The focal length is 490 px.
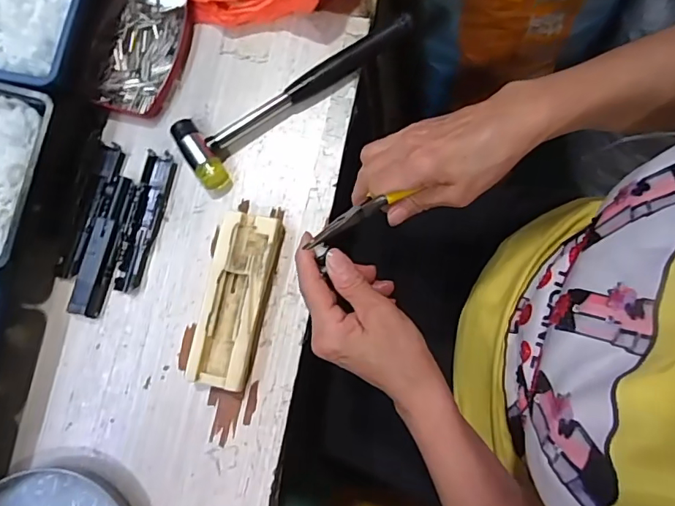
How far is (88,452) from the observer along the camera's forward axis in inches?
15.32

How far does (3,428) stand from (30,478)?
46 mm

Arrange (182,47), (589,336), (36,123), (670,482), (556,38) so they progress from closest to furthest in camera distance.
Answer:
(670,482)
(589,336)
(36,123)
(182,47)
(556,38)

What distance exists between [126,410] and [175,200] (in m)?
0.177

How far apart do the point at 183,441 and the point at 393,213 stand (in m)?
0.245

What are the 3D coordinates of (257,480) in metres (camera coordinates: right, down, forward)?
(-0.062, 0.175, 0.381)

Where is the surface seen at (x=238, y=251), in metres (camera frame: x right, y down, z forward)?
(-0.080, -0.001, 0.399)

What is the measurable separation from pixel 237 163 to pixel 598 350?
0.309m

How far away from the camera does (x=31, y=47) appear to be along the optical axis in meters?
0.390

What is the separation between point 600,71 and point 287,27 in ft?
0.861

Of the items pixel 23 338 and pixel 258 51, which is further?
pixel 258 51

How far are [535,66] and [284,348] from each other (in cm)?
51.9

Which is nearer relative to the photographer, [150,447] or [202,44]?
[150,447]

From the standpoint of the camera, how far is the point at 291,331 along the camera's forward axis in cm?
40.2

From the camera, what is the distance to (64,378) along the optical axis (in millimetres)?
403

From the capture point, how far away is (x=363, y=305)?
0.308 metres

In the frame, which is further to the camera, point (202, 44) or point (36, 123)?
point (202, 44)

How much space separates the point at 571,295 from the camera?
0.943 ft

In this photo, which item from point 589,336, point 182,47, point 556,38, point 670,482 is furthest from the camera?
point 556,38

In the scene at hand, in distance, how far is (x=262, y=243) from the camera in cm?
40.0

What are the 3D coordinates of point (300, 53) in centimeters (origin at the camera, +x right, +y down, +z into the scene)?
(-3.4, -18.0, 44.7)

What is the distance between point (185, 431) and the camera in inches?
15.49

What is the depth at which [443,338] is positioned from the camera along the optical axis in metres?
0.499
